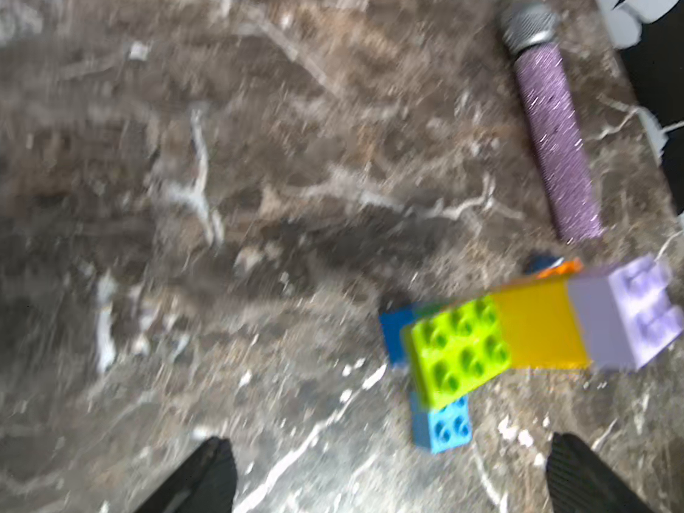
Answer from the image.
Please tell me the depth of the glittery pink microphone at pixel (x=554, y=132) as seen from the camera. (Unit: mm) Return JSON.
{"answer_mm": 395}

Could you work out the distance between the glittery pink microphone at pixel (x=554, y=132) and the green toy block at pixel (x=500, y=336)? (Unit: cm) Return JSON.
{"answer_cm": 27.2}

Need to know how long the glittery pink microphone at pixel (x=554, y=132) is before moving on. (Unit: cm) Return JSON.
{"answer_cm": 22.6}

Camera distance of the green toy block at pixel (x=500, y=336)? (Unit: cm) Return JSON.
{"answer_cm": 18.3}

